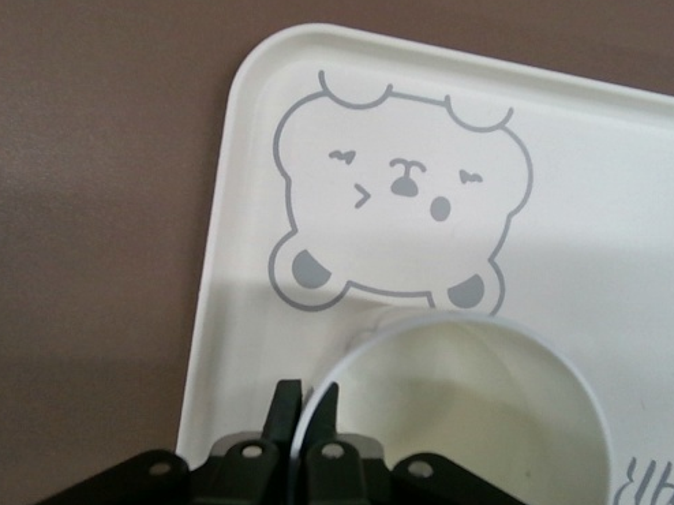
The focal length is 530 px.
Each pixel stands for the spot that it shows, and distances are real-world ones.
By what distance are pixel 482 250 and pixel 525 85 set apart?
0.068 meters

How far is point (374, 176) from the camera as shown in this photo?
202 millimetres

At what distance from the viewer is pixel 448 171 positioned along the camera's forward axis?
0.206 meters

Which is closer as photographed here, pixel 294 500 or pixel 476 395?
pixel 294 500

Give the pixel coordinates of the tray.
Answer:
(661, 199)

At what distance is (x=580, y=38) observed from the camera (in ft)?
0.699

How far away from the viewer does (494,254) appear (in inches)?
8.30

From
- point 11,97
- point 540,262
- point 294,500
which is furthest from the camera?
point 540,262

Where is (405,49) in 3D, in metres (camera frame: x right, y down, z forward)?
(0.026, -0.076, 0.195)

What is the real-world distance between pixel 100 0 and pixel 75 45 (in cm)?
1.9

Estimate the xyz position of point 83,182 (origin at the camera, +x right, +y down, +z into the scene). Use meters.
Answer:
(-0.092, -0.026, 0.191)

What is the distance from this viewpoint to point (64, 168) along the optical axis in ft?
0.623

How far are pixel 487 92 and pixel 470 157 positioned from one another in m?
0.027

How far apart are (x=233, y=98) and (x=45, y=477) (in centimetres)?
15.3

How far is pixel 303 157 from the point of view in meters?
0.198

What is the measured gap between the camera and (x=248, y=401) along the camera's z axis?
20.0 cm

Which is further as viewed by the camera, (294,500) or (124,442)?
(124,442)

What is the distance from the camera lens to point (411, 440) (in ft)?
0.686
